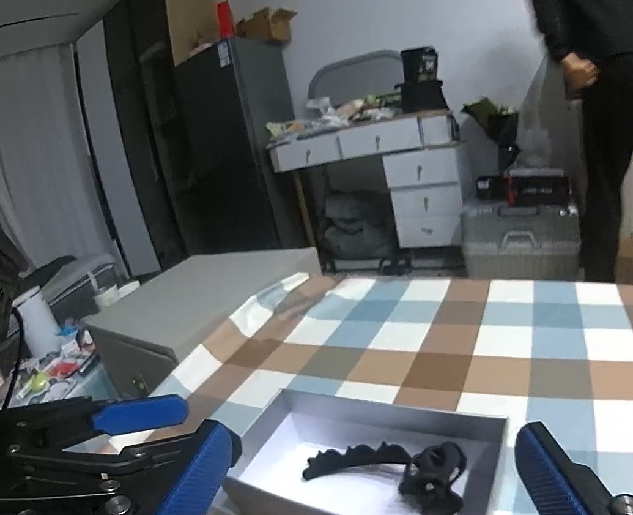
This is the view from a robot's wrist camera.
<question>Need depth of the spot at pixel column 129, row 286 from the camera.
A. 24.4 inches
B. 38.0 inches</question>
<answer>B</answer>
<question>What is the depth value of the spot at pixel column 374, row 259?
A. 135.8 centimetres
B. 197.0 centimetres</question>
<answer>B</answer>
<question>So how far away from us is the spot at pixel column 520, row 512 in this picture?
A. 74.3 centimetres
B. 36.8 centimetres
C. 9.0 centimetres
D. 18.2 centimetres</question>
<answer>D</answer>
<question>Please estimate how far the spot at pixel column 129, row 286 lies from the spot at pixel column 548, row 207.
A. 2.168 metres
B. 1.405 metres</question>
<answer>B</answer>
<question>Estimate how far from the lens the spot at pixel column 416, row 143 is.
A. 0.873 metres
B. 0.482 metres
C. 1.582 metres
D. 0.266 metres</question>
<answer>C</answer>
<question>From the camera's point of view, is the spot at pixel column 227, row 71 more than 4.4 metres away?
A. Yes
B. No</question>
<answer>B</answer>
